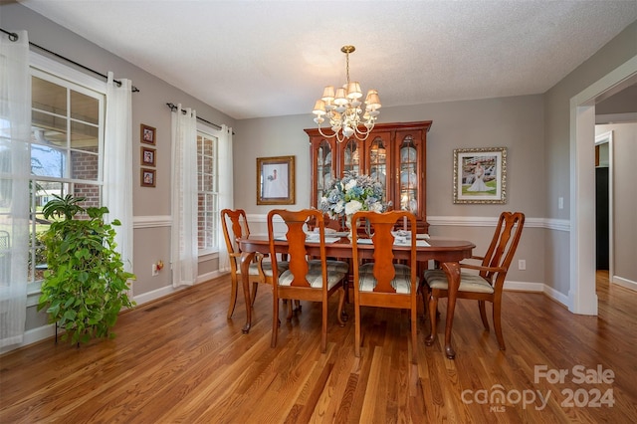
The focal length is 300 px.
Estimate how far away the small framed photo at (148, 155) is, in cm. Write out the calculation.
Edge pixels: (148, 147), (148, 166)
Real size: about 20.8 cm
Size in the image = 166 - 147 = 19 px
Depth = focal length * real size / size in the image = 300 * 20.8 / 19 = 328.4 cm
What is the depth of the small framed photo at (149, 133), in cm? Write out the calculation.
Edge pixels: (148, 125), (148, 144)
Real size: about 21.2 cm
Size in the image = 144 - 125 = 19 px
Depth = focal length * real size / size in the image = 300 * 21.2 / 19 = 334.7 cm
